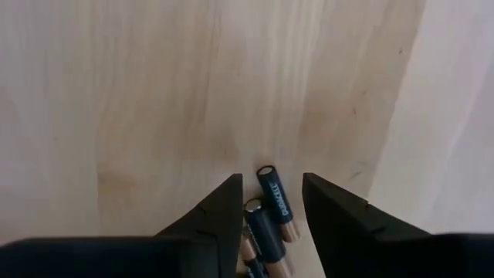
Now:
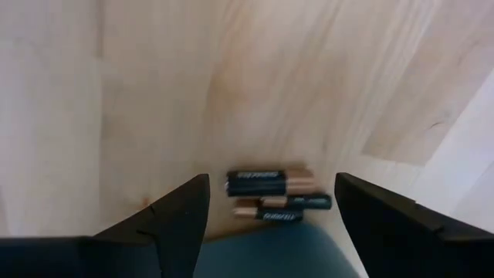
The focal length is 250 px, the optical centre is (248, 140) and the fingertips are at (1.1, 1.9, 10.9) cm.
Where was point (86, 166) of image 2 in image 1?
out of view
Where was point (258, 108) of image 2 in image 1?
[156, 191]
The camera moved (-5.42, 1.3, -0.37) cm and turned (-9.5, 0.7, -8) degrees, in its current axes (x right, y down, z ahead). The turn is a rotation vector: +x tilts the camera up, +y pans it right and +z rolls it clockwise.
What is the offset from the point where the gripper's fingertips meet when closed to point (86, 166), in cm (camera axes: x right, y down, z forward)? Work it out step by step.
In image 1: out of view, so can't triangulate
Depth: about 13.2 cm
Right of the camera = (x - centre x) * depth / focal length = (86 - 248) * 13.2 / 250 = -8.6 cm
Down from the camera = (y - centre y) * depth / focal length = (166 - 140) * 13.2 / 250 = 1.4 cm
From the fingertips = (right, down, depth) - fingertips = (-8.6, 1.4, 13.2) - (1.1, 1.9, 10.9) = (-9.7, -0.5, 2.3) cm
Between the fingers? no
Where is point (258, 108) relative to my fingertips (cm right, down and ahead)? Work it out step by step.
In image 1: (156, 191)
Lens distortion: small
Without the rotation = (156, 191) rotated by (9.5, -0.7, 8) degrees = (151, 136)
Disparity in x = 151 - 258 = -107 px
Pixels from centre = 151 - 248 = -97 px
Depth = (focal length * move right - pixels from centre * move ahead) / disparity = (250 * (-5.42) - (-97) * (-0.37)) / (-107) = (-1355 - 35.89) / (-107) = -1390.89 / (-107) = 13.0 cm
Right of the camera = (x - centre x) * depth / focal length = (258 - 248) * 13.0 / 250 = 0.5 cm
Down from the camera = (y - centre y) * depth / focal length = (108 - 140) * 13.0 / 250 = -1.7 cm
From the fingertips = (right, down, depth) - fingertips = (0.5, -1.7, 13.0) - (1.1, 1.9, 10.9) = (-0.6, -3.6, 2.1) cm
Between the fingers? no
